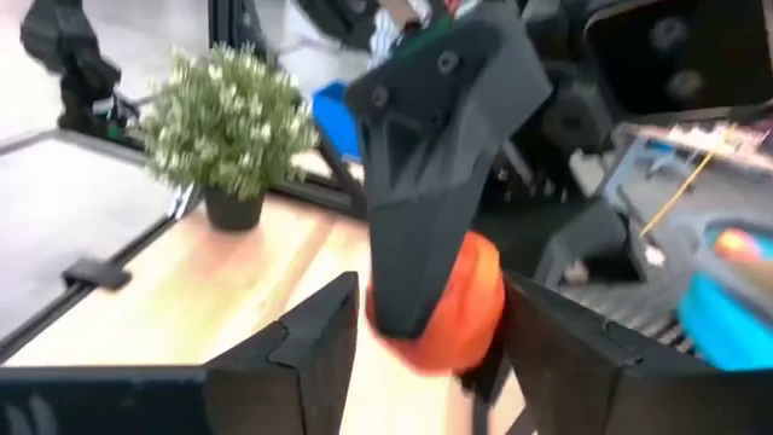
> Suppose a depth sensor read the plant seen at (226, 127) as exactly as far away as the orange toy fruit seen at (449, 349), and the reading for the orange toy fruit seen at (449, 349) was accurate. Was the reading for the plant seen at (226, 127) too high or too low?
too low
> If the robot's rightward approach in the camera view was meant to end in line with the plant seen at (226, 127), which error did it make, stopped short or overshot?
overshot
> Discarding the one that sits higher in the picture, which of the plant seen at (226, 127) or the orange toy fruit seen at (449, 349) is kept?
the orange toy fruit
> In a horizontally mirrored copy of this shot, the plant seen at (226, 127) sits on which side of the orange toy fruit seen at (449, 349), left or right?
right
